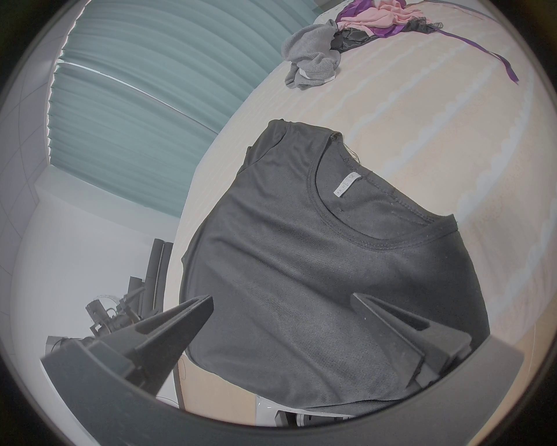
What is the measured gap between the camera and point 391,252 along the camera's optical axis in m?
0.102

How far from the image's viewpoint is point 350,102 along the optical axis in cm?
18.6

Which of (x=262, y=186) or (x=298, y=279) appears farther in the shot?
(x=262, y=186)

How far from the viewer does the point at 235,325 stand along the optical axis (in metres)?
0.204

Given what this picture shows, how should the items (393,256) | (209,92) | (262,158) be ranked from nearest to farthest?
(393,256)
(262,158)
(209,92)

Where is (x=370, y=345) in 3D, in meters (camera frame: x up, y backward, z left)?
(-0.094, -0.084, -0.071)

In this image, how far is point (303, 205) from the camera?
185 millimetres

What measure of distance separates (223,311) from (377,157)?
323 millimetres

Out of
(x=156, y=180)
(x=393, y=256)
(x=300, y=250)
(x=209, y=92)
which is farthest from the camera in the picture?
(x=156, y=180)

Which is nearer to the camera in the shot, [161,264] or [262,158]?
[262,158]

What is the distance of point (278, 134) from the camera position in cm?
27.1

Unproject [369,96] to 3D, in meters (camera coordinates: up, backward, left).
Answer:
(0.191, -0.162, -0.137)

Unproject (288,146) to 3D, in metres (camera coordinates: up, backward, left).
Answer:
(0.134, -0.245, -0.018)

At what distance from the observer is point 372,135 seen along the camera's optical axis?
0.148 m

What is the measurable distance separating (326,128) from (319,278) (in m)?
0.206

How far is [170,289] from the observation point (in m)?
0.592

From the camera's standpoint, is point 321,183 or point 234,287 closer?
point 321,183

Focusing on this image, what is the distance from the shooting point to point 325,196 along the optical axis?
0.541ft

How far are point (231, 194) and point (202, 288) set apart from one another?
24.2cm

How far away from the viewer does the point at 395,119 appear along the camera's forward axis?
0.423 ft

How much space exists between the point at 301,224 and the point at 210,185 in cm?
52.7

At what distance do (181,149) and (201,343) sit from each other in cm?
190.2

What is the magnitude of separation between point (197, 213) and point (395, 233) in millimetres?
641
